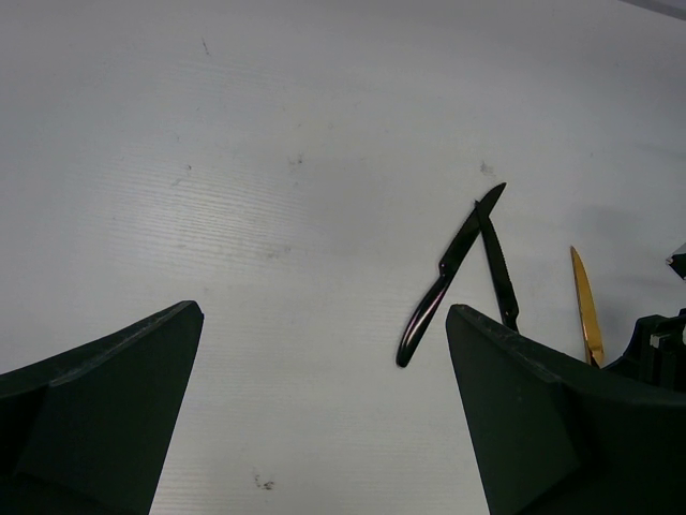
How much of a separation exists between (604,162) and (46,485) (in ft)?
1.798

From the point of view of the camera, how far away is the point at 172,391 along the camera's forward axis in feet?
0.413

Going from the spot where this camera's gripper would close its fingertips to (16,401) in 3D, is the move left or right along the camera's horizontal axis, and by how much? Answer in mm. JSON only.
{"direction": "left", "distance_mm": 46}

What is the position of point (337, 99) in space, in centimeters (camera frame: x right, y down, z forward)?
(-0.2, -15.7, 39.7)

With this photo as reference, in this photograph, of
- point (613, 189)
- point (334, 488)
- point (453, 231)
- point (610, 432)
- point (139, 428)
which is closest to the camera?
point (610, 432)

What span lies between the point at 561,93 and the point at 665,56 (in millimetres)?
178

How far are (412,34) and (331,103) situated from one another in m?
0.124

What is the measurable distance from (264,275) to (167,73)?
0.640 feet

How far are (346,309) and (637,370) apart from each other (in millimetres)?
242

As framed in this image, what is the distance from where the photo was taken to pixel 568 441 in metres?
0.072

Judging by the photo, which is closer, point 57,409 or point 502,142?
point 57,409

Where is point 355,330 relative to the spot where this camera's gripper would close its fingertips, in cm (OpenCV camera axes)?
(1.9, 4.1, 21.6)

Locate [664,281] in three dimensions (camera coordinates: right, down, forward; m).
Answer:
(0.361, 0.019, 0.460)

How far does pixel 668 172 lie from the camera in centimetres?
48.9

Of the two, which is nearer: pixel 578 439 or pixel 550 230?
pixel 578 439

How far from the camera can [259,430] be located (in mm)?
333

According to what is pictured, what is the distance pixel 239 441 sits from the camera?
0.328 m

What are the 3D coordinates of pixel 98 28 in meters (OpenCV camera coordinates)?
(-0.205, -0.201, 0.353)

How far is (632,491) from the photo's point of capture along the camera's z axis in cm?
6.0

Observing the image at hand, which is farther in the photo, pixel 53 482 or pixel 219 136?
pixel 219 136

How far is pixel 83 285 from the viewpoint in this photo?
12.55 inches

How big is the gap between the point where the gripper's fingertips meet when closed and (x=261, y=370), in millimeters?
212

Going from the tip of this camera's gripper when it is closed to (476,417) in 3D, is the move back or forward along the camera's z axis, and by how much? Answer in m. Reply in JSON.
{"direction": "back", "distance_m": 0.029}

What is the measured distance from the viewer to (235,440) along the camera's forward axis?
327 mm

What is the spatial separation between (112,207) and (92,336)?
102 mm

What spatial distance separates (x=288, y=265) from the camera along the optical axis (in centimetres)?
36.0

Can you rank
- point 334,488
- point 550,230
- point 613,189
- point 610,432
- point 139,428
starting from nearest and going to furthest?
point 610,432 → point 139,428 → point 334,488 → point 550,230 → point 613,189
